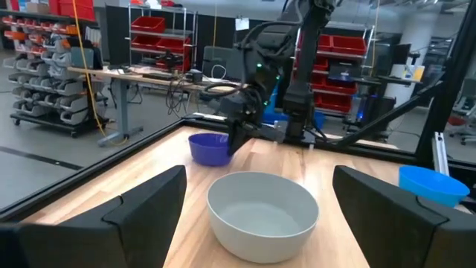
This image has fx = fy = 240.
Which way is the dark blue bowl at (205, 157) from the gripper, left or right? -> Compared with the jaws, the dark blue bowl at (205, 157) is off to the left.
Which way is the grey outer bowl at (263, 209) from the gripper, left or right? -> Compared with the jaws, the grey outer bowl at (263, 209) is off to the right.
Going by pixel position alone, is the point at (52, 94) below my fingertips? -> No.
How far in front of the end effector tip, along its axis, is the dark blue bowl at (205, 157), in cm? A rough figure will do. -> Along the gripper's pointing direction, the dark blue bowl at (205, 157) lies ahead of the fingertips by 40 centimeters.
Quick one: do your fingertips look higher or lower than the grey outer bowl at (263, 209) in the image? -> In the image, the fingertips appear higher than the grey outer bowl at (263, 209).
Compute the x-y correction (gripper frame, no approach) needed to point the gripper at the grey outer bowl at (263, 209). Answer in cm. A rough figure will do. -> The in-plane displacement from the gripper axis to the grey outer bowl at (263, 209) amounts to 3 centimeters to the right and 20 centimeters down.
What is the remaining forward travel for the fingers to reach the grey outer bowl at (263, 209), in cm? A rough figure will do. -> Along the gripper's pointing direction, the grey outer bowl at (263, 209) lies ahead of the fingertips by 24 centimeters.
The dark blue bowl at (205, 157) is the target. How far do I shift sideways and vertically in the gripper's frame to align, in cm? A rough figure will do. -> Aligning the claw with the dark blue bowl at (205, 157) in the end effector's frame takes 9 centimeters to the left and 17 centimeters down.
